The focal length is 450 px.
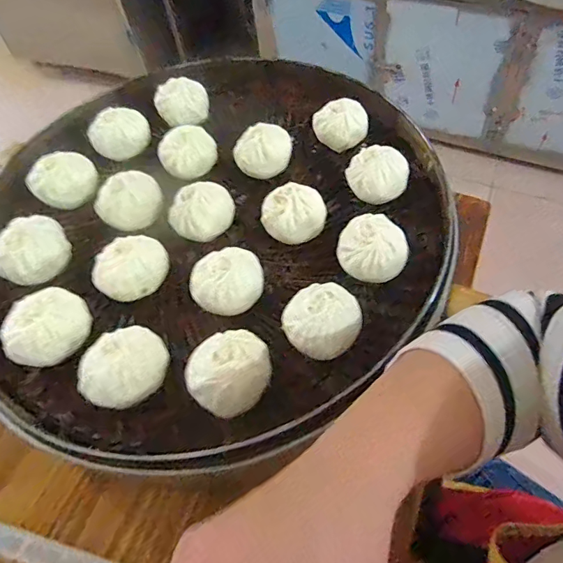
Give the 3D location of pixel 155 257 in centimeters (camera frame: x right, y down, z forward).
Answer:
(-12.5, -2.8, 46.8)

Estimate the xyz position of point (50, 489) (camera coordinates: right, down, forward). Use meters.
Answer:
(-0.213, 0.189, 0.484)

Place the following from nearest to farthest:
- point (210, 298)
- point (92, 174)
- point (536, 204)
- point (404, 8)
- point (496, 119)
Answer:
1. point (210, 298)
2. point (92, 174)
3. point (404, 8)
4. point (496, 119)
5. point (536, 204)

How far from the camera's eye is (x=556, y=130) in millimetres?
1521

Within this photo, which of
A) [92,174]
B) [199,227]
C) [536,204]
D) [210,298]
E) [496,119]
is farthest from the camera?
[536,204]

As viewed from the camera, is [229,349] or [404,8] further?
[404,8]

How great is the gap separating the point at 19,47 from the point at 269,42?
1389mm

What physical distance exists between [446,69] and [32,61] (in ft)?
6.703

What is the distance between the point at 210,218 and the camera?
46.9cm

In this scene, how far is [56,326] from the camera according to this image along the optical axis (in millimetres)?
426

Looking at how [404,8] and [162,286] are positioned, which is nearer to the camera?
[162,286]

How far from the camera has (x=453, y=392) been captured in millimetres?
251

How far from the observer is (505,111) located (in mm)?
1435

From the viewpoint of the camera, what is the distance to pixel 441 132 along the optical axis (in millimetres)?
1632

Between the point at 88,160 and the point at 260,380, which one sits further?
the point at 88,160

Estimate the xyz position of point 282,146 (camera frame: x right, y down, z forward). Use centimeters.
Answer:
(0.2, -16.4, 51.8)

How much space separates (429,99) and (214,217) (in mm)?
1352

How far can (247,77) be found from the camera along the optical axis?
2.013 ft

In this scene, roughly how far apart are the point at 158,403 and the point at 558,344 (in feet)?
1.041

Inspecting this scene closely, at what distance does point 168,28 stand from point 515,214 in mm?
1682

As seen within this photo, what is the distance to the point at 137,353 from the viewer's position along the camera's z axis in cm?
39.4

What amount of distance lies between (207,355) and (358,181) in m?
0.231

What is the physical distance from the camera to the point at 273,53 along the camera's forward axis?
165.2 cm
